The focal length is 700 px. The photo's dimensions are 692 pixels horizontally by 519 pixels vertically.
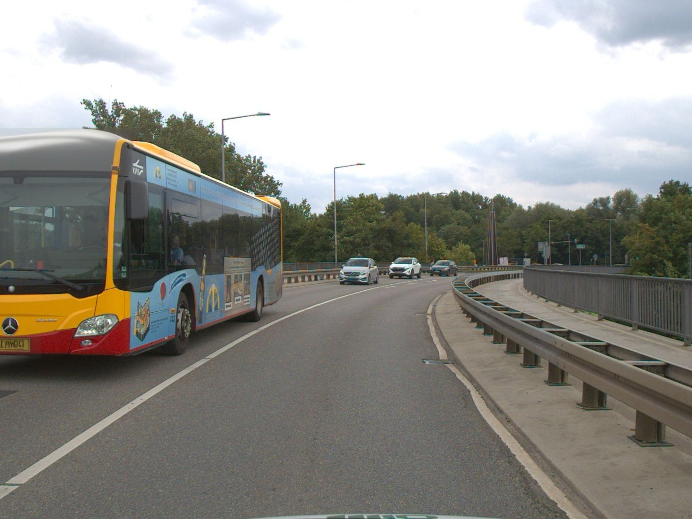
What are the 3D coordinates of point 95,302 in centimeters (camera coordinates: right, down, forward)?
(-318, 51, 885)

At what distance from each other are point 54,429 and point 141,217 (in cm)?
378

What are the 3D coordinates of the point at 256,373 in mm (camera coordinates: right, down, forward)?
(-1170, 1424, 9140)

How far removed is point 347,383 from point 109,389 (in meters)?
2.79

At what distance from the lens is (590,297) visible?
16633 mm

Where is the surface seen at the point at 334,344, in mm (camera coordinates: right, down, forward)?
(-198, 1452, 12437)

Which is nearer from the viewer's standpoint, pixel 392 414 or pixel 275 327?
pixel 392 414

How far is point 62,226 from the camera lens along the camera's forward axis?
10.7 meters

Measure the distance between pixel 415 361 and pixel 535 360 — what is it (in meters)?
1.93

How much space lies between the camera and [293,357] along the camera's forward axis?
10.8m

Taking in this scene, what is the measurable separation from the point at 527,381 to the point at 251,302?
8401 millimetres

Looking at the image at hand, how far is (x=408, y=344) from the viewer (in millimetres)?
13008

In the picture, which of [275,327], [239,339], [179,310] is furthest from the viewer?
[275,327]

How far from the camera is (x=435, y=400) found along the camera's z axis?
776cm

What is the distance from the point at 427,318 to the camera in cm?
1855

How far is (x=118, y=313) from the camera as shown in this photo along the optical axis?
904 cm

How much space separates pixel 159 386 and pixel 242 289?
6.71m

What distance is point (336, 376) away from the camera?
9238mm

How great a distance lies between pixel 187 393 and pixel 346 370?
2572 mm

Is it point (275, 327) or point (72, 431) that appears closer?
point (72, 431)

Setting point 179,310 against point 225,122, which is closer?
point 179,310

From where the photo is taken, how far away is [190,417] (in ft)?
21.4

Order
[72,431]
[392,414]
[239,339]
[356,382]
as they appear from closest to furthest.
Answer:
[72,431] < [392,414] < [356,382] < [239,339]
